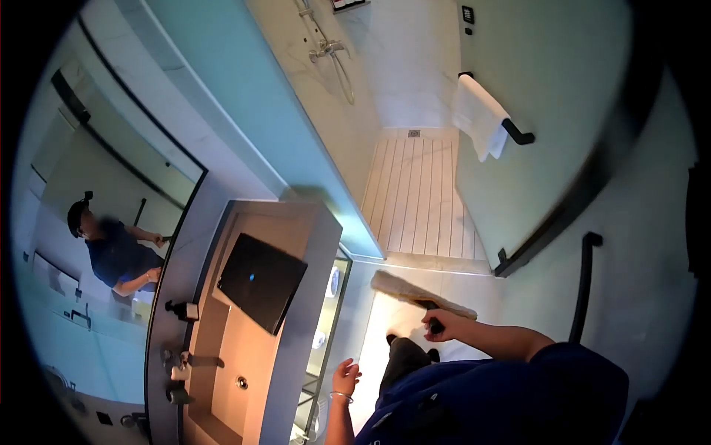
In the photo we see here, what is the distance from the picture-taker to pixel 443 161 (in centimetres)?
162.4

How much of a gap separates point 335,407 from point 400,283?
0.371 metres

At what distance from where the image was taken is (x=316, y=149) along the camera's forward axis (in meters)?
0.584

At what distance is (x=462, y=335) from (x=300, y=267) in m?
0.460

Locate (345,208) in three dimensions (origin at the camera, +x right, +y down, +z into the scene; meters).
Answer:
(-0.047, -0.043, 0.854)

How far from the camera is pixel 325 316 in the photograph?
3.392 feet

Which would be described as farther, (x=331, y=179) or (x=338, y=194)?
(x=338, y=194)

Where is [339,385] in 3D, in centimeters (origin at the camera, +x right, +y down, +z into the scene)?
(-4.3, 39.6, 43.9)

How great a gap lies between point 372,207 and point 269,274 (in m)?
1.074

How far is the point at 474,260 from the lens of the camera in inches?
49.20

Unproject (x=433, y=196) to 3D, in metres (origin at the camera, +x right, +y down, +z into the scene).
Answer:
(0.529, -0.159, 1.515)

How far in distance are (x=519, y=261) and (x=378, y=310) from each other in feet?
2.719

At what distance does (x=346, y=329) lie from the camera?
4.142 ft

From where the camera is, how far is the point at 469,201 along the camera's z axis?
1384mm

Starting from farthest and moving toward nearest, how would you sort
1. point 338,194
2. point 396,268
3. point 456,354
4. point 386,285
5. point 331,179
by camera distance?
point 396,268, point 456,354, point 338,194, point 331,179, point 386,285

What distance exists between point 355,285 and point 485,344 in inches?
41.42

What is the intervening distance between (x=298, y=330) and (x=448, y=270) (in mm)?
961

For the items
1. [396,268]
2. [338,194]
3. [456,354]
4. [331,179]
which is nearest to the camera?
[331,179]

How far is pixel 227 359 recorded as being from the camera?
688 millimetres

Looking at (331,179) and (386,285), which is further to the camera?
(331,179)

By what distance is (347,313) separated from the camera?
130.4cm

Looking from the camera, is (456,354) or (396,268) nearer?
(456,354)

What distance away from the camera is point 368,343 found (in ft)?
3.882
